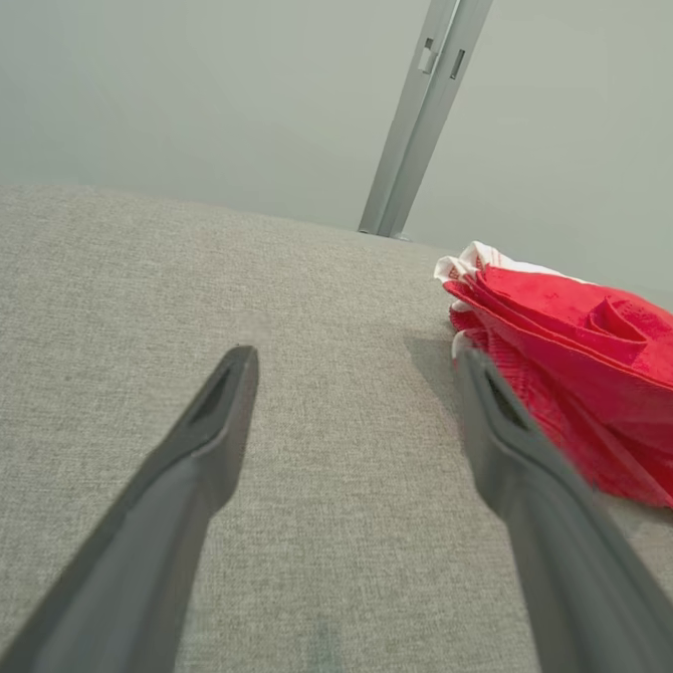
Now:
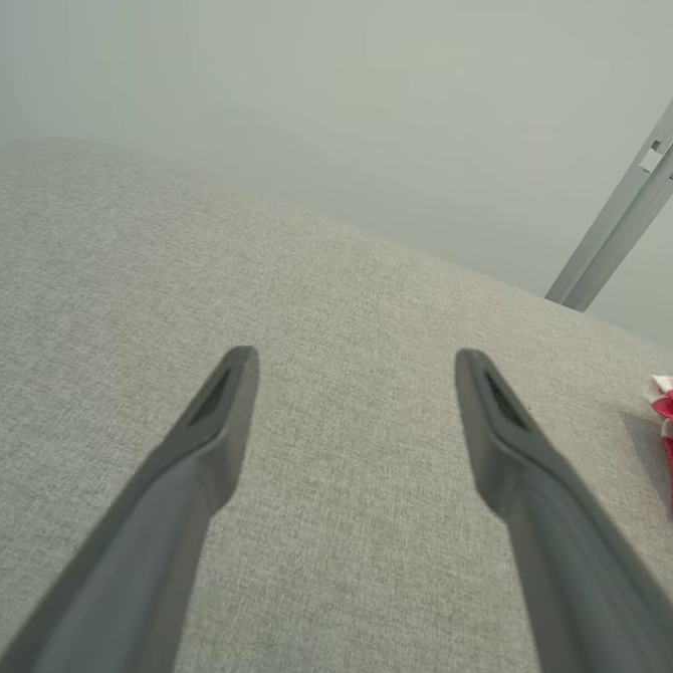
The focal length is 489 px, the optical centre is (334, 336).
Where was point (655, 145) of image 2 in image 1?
[428, 43]
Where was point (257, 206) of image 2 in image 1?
out of view
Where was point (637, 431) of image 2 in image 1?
[427, 359]
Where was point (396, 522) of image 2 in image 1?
hidden
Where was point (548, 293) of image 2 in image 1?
[363, 219]
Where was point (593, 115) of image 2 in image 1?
[359, 16]
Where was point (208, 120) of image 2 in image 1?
out of view
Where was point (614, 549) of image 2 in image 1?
on the gripper
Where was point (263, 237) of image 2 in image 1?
out of view
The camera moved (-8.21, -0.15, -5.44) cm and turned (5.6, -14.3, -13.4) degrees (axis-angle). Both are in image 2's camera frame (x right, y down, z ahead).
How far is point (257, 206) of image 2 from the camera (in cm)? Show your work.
In image 1: out of view, so can't triangulate
Depth ≈ 41.8 cm
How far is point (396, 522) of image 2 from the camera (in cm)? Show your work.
In image 1: hidden, so can't triangulate
Depth ≈ 21.1 cm
